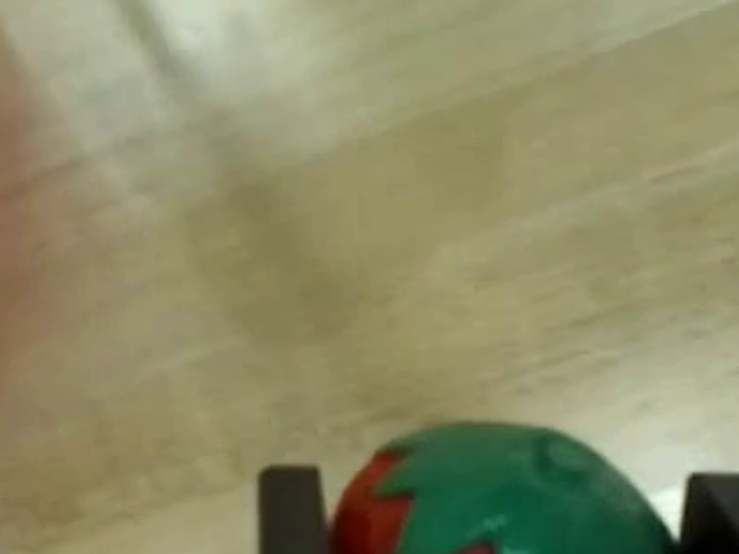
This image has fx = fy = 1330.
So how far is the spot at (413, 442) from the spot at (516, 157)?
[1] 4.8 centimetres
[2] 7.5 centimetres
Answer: 2
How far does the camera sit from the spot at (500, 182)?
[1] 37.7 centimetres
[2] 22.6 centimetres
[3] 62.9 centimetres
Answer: 2
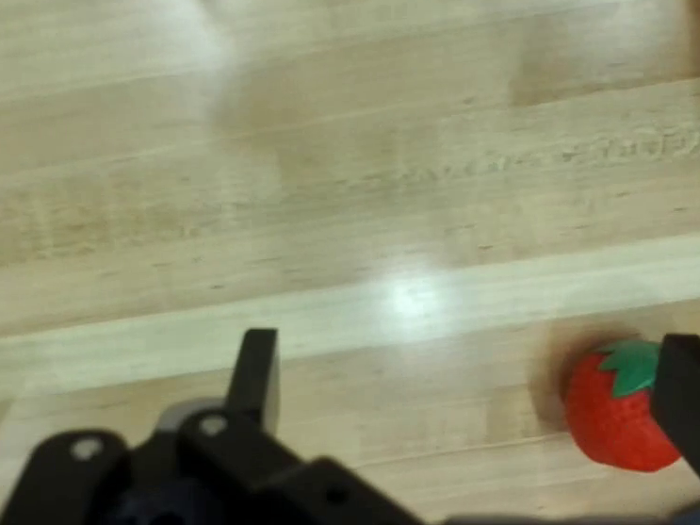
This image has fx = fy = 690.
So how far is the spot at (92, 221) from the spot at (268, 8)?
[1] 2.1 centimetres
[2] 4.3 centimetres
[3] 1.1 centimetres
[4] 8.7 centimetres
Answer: 4
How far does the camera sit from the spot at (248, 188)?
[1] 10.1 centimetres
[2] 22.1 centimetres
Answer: 2
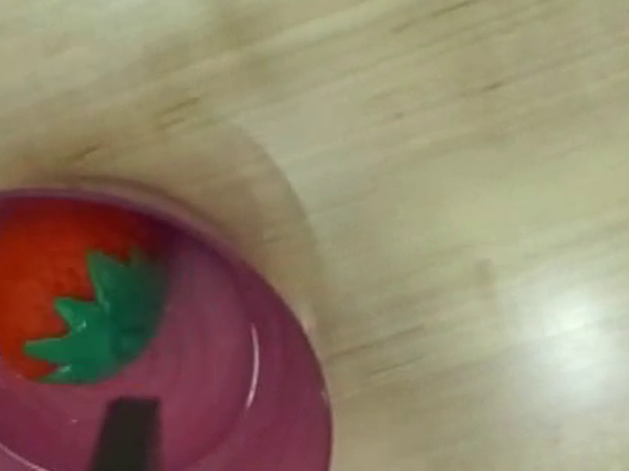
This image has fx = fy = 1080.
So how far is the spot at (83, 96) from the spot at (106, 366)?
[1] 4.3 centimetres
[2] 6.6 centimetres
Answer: 2
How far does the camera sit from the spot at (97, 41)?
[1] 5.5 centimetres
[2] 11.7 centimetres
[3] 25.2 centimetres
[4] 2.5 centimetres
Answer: 3
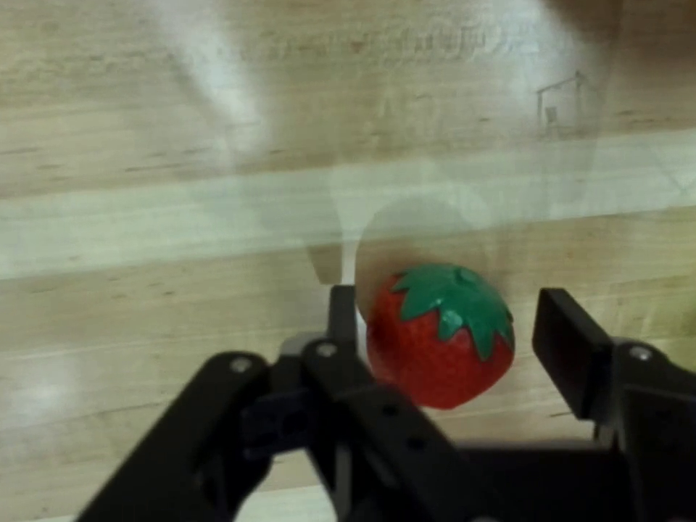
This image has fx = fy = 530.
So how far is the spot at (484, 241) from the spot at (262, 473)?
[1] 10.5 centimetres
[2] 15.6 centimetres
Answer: 1
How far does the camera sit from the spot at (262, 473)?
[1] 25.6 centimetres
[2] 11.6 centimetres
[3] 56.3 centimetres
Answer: 2
